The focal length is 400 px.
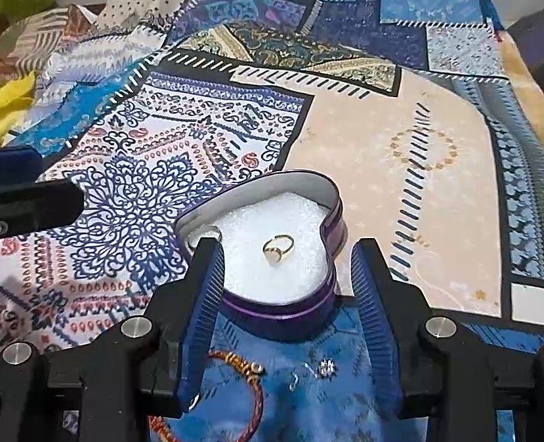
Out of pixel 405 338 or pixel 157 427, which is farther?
pixel 157 427

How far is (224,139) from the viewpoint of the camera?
33.5 cm

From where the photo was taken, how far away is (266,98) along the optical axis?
355 mm

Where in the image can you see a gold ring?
(277, 246)

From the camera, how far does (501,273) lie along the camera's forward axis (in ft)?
0.705

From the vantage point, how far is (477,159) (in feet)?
0.937

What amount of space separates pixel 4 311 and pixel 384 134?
30.5cm

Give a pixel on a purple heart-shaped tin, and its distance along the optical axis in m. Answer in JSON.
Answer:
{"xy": [296, 311], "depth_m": 0.195}

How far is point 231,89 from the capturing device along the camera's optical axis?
0.368m

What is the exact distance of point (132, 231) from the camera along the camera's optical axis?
0.270 metres

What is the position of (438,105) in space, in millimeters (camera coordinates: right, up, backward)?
(157, 104, -347)

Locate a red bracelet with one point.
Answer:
(230, 410)

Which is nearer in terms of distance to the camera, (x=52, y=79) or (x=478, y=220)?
(x=478, y=220)

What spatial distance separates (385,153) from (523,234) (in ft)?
0.406

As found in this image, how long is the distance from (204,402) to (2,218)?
0.132m

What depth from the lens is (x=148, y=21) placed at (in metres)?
0.560

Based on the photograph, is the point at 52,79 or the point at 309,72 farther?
the point at 52,79

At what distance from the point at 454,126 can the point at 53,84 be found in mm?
618

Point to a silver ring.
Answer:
(207, 233)

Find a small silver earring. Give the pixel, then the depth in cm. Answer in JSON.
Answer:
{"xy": [327, 368], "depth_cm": 19.6}

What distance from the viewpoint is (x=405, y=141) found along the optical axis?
30.6 cm

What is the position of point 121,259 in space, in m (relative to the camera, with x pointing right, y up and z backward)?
(-0.097, -0.027, -0.249)
